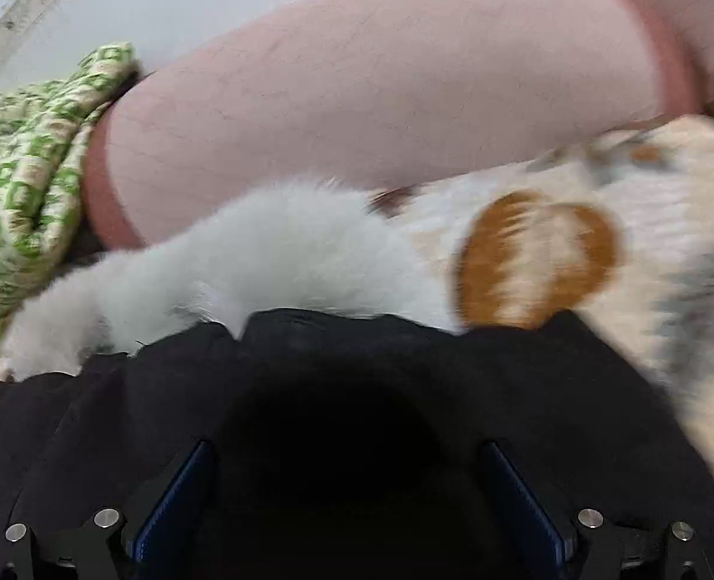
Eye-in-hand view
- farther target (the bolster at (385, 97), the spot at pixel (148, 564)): bolster at (385, 97)
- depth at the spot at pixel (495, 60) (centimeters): 27.7
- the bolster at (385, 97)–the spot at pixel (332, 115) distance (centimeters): 5.1
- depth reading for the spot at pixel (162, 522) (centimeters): 6.7
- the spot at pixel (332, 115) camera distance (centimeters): 30.8
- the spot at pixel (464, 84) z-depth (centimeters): 29.0
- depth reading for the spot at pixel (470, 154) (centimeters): 32.3
